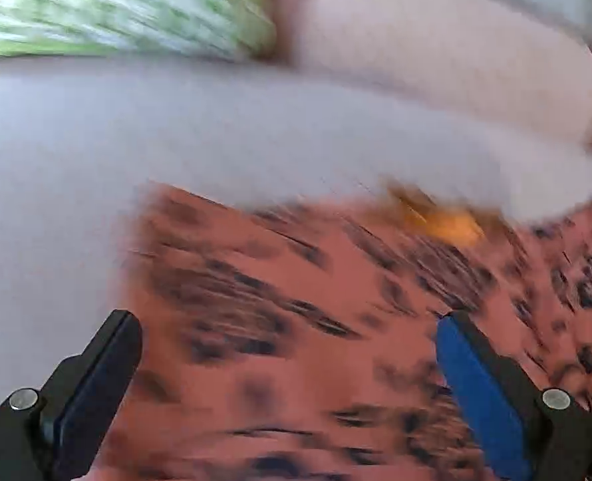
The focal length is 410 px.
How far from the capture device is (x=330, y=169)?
40.7cm

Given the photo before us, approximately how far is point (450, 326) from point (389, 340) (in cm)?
13.9

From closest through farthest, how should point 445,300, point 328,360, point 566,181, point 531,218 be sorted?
point 328,360 → point 445,300 → point 531,218 → point 566,181

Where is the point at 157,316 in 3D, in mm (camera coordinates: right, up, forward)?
(-74, -42, 208)

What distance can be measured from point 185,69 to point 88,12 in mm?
157

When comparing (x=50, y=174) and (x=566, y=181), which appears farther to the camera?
(x=566, y=181)

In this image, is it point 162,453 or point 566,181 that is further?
point 566,181

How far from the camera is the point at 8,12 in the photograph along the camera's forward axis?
36.1cm

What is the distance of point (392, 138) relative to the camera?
49.0 cm

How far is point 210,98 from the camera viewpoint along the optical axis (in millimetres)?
458

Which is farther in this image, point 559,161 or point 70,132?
point 559,161

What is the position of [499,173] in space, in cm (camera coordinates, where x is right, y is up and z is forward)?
(27.5, 8.4, 49.7)

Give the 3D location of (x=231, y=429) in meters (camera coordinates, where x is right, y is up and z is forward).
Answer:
(-0.030, -0.090, 0.178)

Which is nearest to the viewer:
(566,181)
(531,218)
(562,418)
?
(562,418)

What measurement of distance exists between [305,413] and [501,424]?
0.134 m

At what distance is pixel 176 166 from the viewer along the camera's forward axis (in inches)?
14.04

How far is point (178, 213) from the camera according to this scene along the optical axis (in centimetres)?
27.0

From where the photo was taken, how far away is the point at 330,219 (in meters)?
0.316

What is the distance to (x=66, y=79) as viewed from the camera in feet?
1.400

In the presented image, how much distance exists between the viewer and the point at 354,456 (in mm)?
181

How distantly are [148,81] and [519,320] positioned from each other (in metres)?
0.478

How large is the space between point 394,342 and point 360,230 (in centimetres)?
10.2

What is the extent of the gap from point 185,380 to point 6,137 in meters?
0.325
